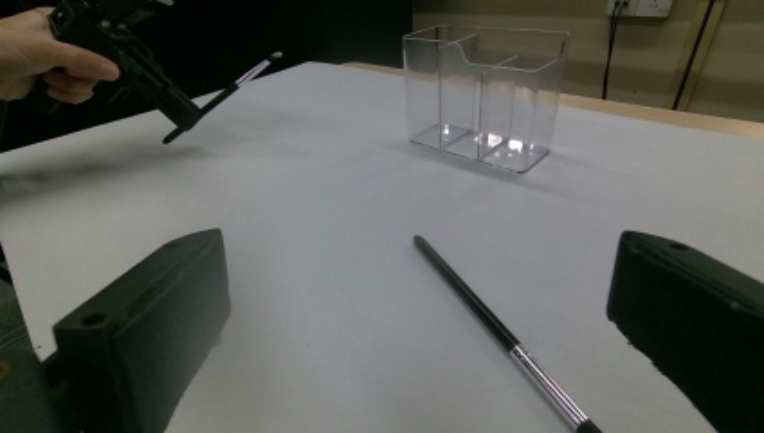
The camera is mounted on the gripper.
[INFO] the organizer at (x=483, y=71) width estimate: 5.2in
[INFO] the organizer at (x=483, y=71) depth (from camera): 11.9in
